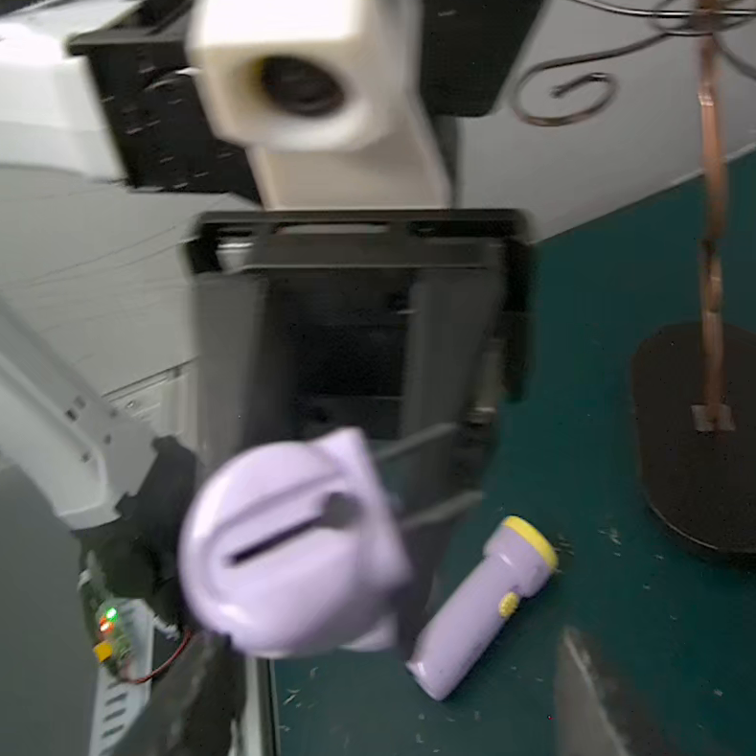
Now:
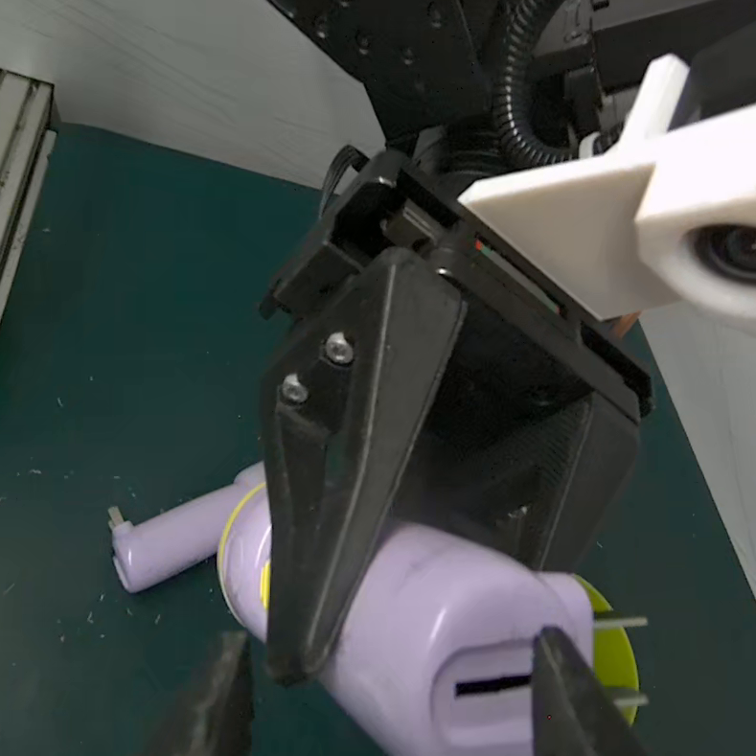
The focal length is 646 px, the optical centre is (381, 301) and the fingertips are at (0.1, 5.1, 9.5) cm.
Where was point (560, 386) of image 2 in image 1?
[402, 286]
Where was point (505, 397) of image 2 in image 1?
[391, 324]
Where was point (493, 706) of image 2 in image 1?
[280, 557]
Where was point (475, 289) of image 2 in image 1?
[269, 264]
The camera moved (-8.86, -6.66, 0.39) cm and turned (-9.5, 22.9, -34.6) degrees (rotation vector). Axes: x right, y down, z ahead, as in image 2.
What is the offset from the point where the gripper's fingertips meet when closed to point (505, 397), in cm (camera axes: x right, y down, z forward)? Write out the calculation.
In image 1: (391, 324)
Lens distortion: small
Without the rotation = (391, 324) rotated by (9.5, -22.9, 34.6) degrees = (152, 140)
Parallax in x = 152 - 505 = -353 px
Pixels from centre = 152 - 381 = -229 px
Depth = (focal length × move right - pixels from centre × move ahead) / parallax = (646 × (-8.86) - (-229) × 0.39) / (-353) = (-5723.56 - (-89.31)) / (-353) = -5634.25 / (-353) = 16.0 cm
Right of the camera ≈ 3.1 cm
Down from the camera ≈ 2.2 cm
Offset = (right, down, depth) - fingertips = (3.1, 2.2, 16.0) - (0.1, 5.1, 9.5) = (3.0, -2.9, 6.5) cm
Between the fingers? no
